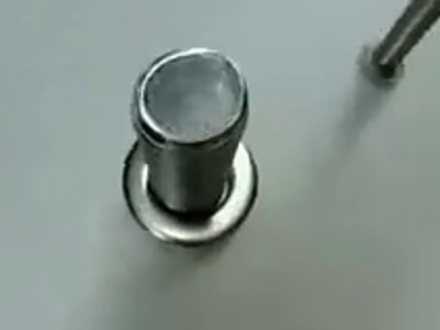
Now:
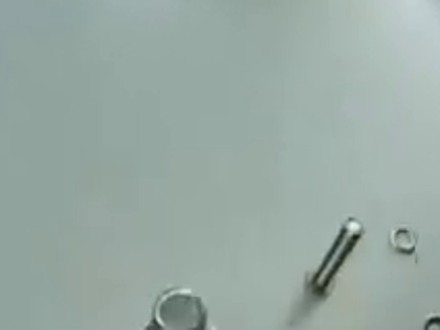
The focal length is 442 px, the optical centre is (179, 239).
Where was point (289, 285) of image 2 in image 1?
[337, 77]
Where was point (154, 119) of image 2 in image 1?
out of view
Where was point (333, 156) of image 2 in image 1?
out of view
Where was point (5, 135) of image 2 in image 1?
out of view
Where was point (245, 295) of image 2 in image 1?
[275, 87]
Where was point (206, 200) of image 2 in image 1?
out of view
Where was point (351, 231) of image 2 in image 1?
out of view
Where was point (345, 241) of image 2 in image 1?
out of view
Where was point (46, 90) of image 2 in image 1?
out of view
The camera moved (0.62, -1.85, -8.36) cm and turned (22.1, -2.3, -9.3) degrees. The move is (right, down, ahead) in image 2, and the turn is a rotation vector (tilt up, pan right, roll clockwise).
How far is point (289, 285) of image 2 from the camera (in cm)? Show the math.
Match in image 1: (337, 77)
Lens distortion: too large to triangulate
Depth ~ 23.2 cm
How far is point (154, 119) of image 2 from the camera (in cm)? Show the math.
Match in image 1: out of view, so can't triangulate
Depth ~ 29.1 cm
